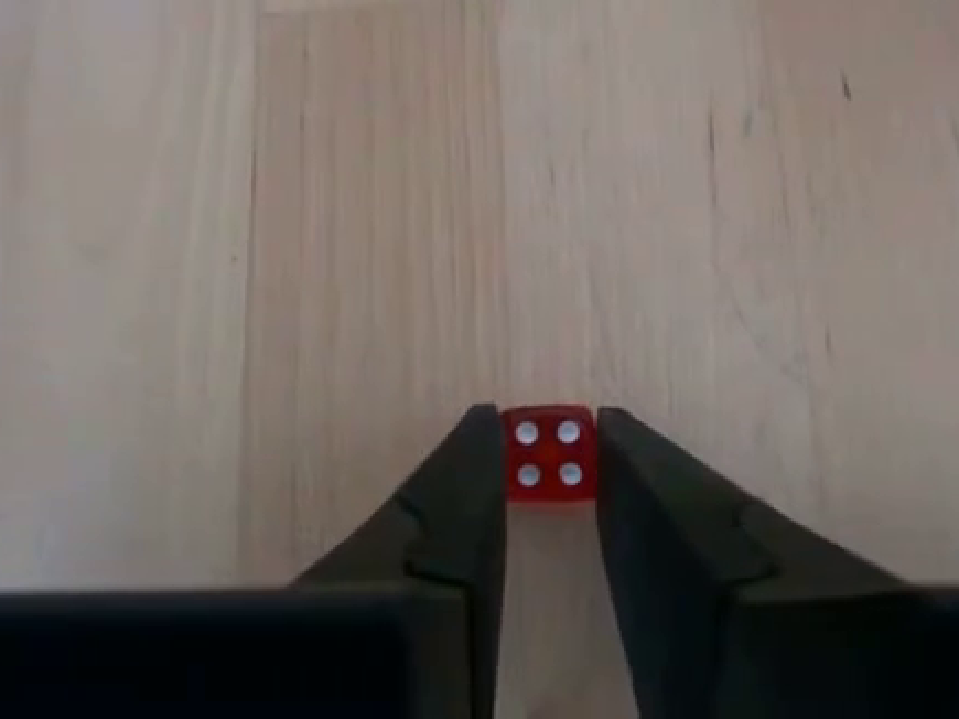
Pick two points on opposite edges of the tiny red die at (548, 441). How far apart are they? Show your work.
True size ≈ 1.4 cm
Edge pixels: (548, 406), (548, 501)
Size in pixels = 501 - 406 = 95 px
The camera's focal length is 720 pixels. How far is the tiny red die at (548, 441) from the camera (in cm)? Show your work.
Depth = focal length * true size / size in pixels = 720 * 1.4 / 95 = 10.6 cm
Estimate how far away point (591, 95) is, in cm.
12.6
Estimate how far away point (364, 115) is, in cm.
13.0
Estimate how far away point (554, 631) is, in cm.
10.9
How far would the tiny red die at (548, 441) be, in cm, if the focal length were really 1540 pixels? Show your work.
Depth = focal length * true size / size in pixels = 1540 * 1.4 / 95 = 22.7 cm
